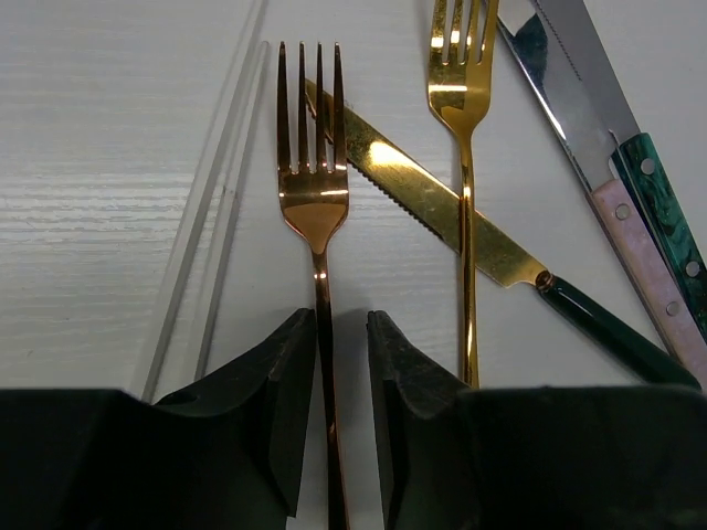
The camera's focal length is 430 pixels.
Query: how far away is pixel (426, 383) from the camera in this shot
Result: 8.2 centimeters
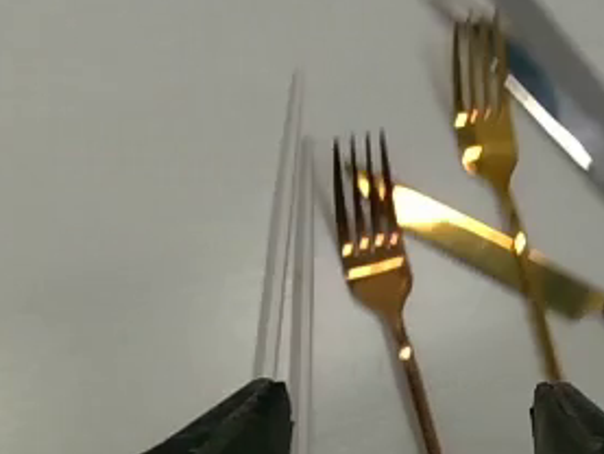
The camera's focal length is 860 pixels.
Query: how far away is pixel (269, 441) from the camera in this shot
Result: 13.7 centimeters
